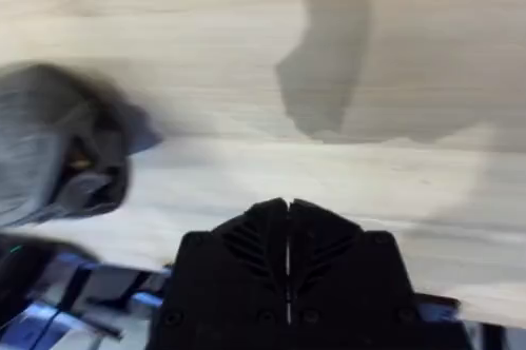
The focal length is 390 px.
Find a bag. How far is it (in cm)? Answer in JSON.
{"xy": [35, 141], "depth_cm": 21.1}
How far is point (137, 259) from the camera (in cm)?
53.5
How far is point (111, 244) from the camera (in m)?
0.50
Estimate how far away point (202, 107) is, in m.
0.23
